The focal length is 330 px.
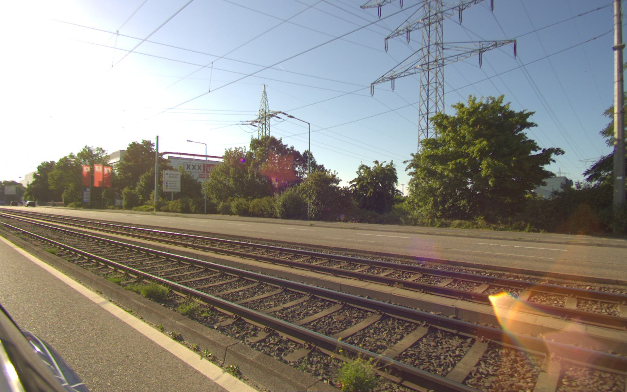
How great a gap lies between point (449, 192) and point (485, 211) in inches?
93.5

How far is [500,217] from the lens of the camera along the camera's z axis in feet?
61.9

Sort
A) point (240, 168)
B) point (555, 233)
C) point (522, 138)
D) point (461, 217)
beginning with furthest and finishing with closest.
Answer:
point (240, 168) → point (461, 217) → point (522, 138) → point (555, 233)

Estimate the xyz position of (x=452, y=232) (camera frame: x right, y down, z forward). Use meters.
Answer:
(8.18, 2.05, 18.58)

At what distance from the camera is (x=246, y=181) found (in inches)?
1677

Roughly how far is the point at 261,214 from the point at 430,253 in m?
24.1

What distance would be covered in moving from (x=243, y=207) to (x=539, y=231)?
25.7m

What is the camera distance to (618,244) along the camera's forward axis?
13176 mm

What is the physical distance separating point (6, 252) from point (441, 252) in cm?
1307

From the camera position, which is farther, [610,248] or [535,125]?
[535,125]

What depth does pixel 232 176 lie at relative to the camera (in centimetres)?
4353

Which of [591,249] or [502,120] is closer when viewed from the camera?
[591,249]

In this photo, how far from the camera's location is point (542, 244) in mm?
14043

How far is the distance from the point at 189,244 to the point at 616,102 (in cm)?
2093

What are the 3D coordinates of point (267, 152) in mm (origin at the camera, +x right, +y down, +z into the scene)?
(-5552, -5587, 44353)

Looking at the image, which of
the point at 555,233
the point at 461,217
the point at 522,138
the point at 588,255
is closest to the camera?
the point at 588,255

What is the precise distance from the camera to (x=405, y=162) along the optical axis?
22.9m

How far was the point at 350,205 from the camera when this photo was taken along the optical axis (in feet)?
92.1

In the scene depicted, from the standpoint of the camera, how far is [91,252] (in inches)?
413

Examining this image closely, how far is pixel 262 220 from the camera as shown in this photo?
29.8 m

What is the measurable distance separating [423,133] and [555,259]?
33.7 meters

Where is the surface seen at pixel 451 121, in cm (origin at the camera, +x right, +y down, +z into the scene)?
(821, -411, 1871)
